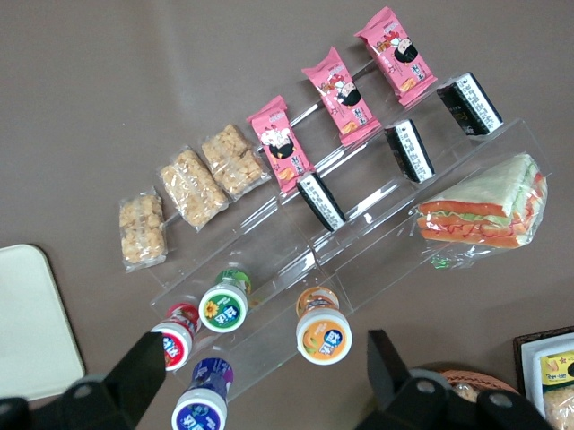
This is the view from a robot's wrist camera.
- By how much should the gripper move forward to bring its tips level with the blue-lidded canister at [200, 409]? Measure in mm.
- 176 millimetres forward.
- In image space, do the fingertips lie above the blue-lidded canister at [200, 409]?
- Yes.
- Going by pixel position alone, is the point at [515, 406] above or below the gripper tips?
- In the photo, the point at [515, 406] is below the gripper tips.
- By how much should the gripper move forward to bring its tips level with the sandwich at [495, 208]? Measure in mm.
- 153 millimetres forward.
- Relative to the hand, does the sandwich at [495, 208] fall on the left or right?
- Right for the sandwich at [495, 208].
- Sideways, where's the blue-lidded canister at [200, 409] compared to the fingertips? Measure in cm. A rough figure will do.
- 8 centimetres to the left.
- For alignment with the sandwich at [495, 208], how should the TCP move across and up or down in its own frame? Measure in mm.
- The gripper should go 188 millimetres to the right and 41 millimetres up.
